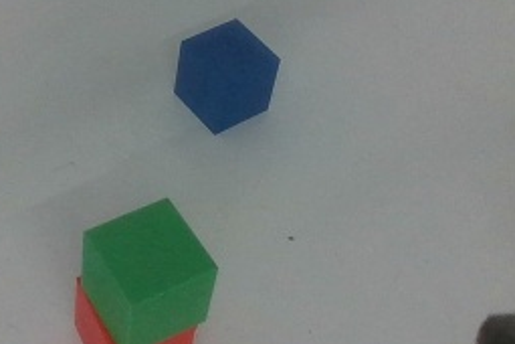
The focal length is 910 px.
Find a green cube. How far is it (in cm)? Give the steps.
Pixel: (148, 264)
Edges: (121, 216), (175, 332)
Size in the image = √((175 − 121)² + (332 − 216)²) = 128 px
True size ≈ 6.6 cm
Distance = focal length × true size / size in the image = 910 × 6.6 / 128 = 46.9 cm
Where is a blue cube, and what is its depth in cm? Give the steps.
Pixel: (229, 65)
Edges: (189, 39), (261, 110)
Size in the image = √((261 − 189)² + (110 − 39)²) = 101 px
True size ≈ 7.1 cm
Distance = focal length × true size / size in the image = 910 × 7.1 / 101 = 64.0 cm
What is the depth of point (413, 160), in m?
0.623
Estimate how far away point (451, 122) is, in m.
0.648
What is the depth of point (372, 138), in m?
0.635
